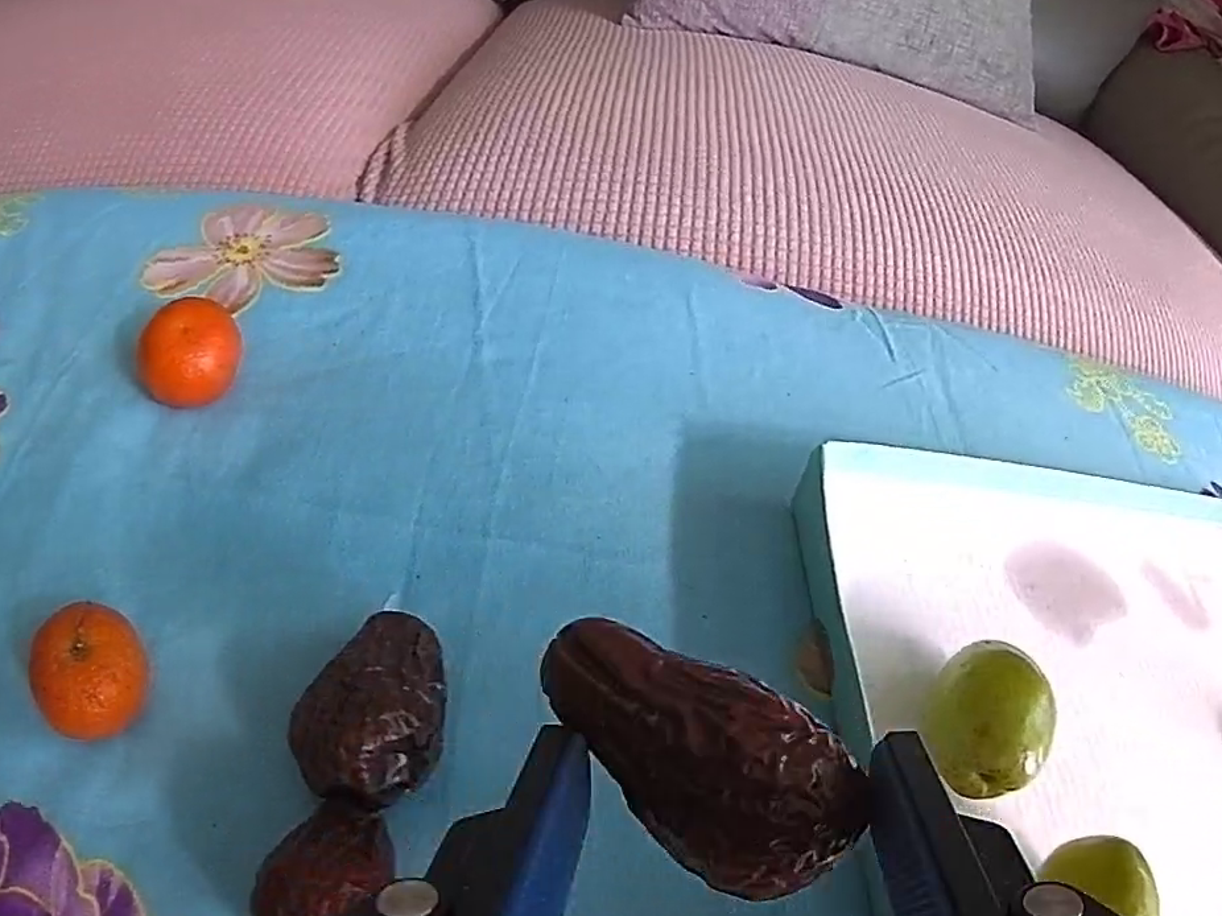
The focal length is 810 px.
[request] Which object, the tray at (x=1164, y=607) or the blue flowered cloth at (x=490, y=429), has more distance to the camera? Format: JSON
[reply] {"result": "tray"}
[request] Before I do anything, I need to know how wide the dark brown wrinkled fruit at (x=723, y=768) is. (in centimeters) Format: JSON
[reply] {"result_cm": 2.6}
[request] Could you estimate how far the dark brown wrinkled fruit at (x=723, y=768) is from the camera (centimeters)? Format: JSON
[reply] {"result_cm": 10.6}
